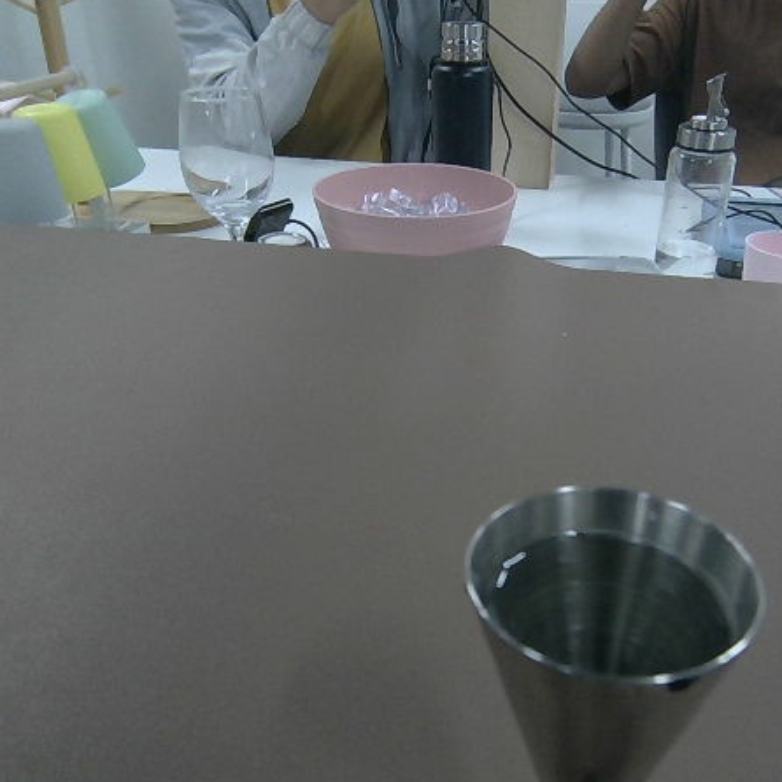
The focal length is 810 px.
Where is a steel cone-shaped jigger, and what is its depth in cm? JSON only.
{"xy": [616, 602], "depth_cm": 15.2}
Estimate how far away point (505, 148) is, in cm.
113.1
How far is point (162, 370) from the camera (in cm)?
43.6
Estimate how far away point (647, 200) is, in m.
1.120
